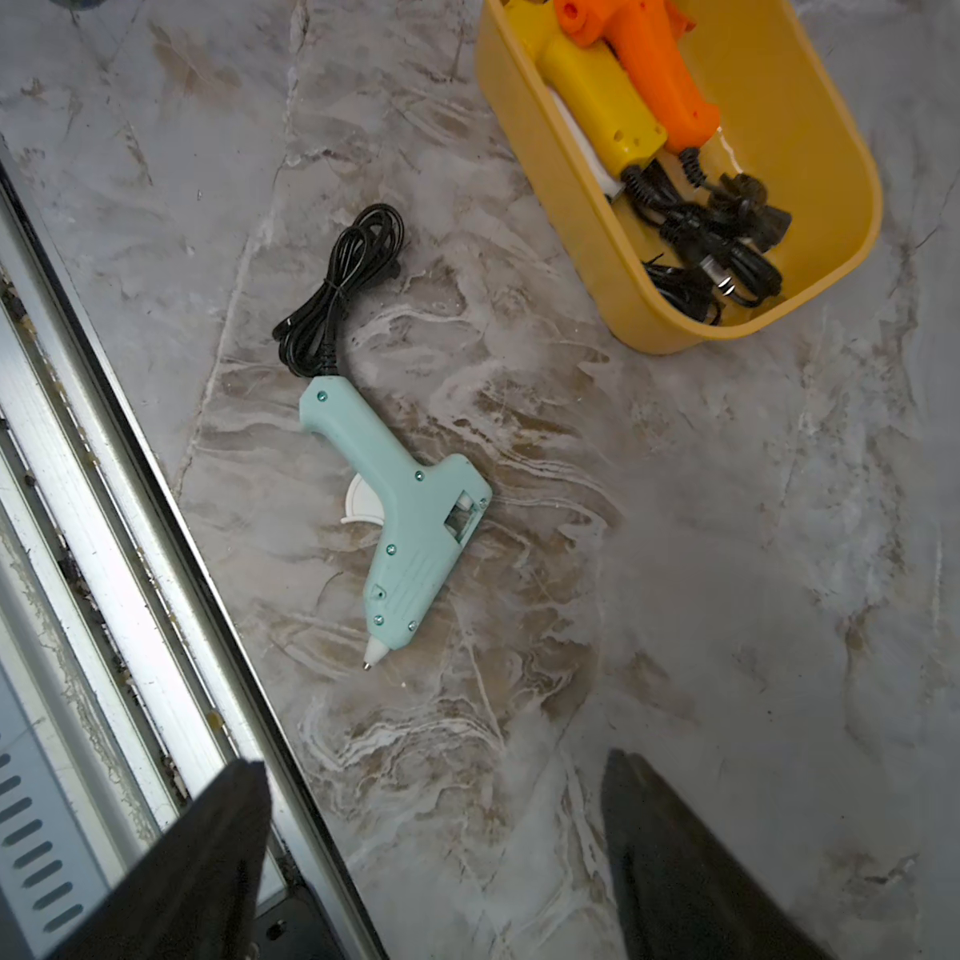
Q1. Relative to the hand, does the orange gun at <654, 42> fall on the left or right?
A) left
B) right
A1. B) right

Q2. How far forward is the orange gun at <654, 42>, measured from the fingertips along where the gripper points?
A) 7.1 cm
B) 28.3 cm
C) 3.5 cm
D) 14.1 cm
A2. B) 28.3 cm

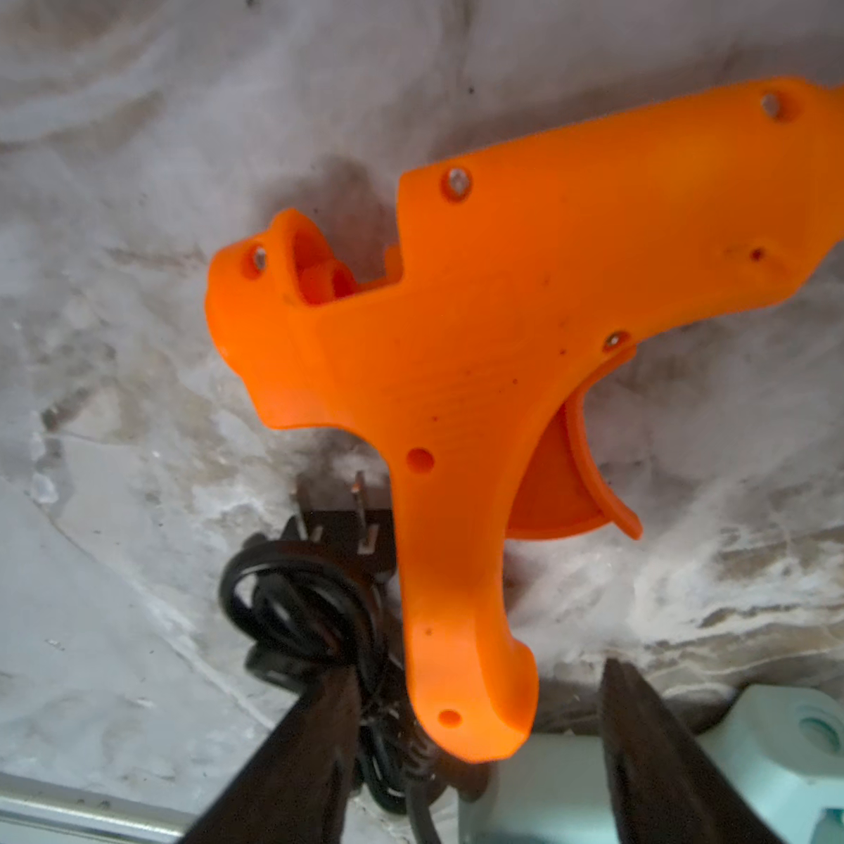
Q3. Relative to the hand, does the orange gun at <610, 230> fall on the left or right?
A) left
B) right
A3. B) right

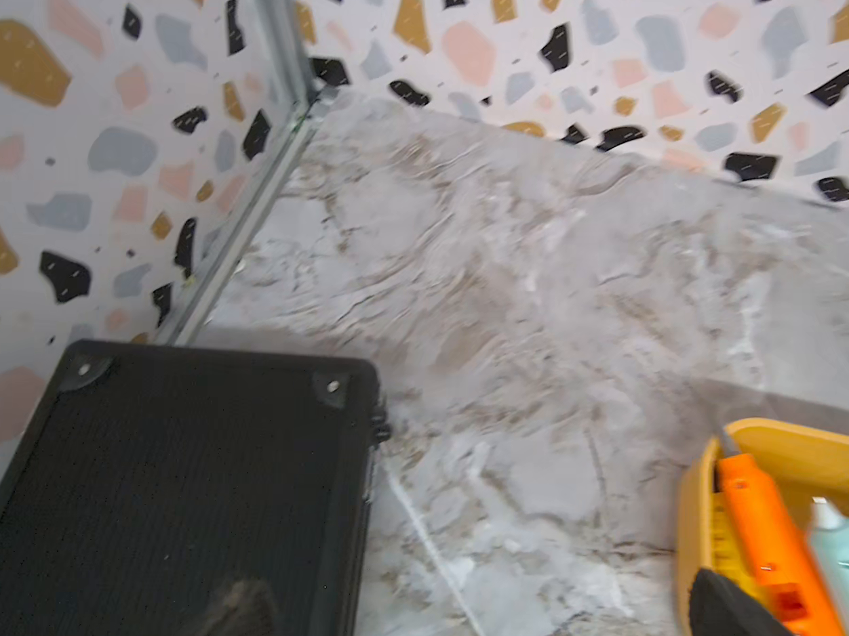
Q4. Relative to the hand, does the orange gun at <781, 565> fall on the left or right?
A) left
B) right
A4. B) right

